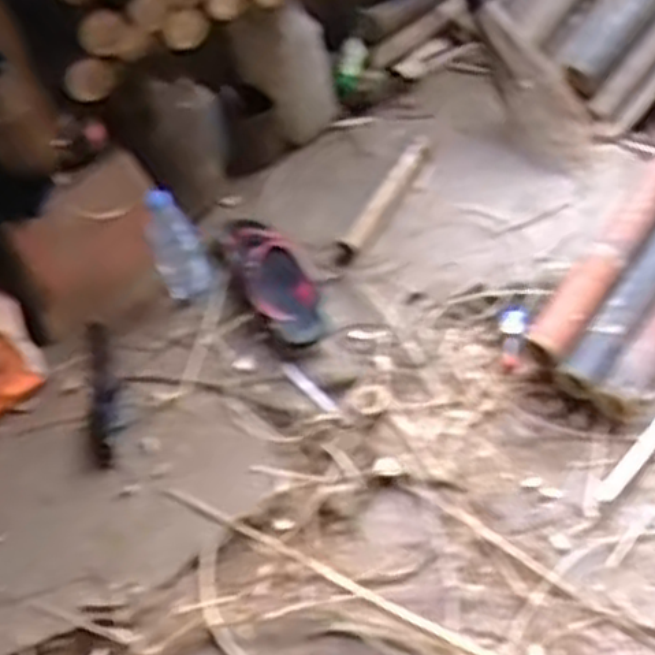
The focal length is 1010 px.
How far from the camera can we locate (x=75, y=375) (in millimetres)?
1728

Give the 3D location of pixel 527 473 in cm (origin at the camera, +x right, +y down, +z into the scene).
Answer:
(30.6, 22.5, 152.8)

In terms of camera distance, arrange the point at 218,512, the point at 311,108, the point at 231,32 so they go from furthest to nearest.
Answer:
the point at 311,108, the point at 231,32, the point at 218,512

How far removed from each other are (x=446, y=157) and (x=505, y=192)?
134 mm

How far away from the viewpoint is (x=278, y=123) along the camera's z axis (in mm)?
1914

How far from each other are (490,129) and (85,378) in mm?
884

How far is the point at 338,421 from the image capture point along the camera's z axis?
63.54 inches

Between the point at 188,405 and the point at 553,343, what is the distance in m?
0.610

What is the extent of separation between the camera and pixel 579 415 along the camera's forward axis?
156.1 centimetres

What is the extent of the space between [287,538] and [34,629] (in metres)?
0.383

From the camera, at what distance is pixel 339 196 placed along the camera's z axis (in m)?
1.927

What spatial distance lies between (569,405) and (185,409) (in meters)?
0.619

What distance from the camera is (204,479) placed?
1588mm

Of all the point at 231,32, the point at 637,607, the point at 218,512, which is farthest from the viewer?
the point at 231,32

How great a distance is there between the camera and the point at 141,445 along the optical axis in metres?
1.628

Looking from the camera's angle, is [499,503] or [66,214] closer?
[499,503]

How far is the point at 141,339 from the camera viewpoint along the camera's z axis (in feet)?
5.802

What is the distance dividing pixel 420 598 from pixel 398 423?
286 millimetres

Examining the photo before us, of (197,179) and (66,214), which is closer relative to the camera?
(66,214)

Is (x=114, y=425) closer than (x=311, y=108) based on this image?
Yes

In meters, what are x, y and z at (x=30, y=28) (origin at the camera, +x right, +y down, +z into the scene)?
(-0.443, -0.449, 1.537)

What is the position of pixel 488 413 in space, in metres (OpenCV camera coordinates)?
(0.259, 0.138, 1.599)

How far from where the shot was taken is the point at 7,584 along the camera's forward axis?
5.049 feet
